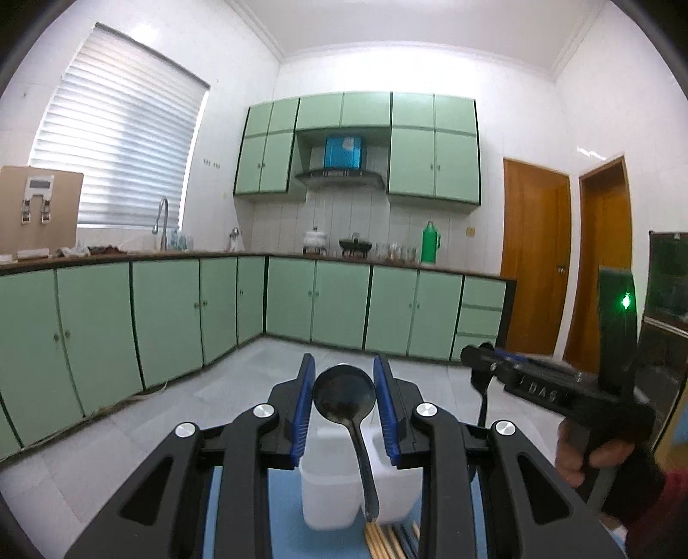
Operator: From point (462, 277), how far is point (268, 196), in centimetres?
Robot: That's roughly 197.6 centimetres.
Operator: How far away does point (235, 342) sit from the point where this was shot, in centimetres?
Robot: I'd estimate 190.5 centimetres.
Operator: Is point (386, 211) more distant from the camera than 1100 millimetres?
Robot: yes
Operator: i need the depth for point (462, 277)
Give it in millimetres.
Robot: Its depth is about 1880 millimetres.
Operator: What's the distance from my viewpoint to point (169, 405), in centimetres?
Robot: Looks like 107.5 centimetres.
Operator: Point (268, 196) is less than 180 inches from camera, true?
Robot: yes
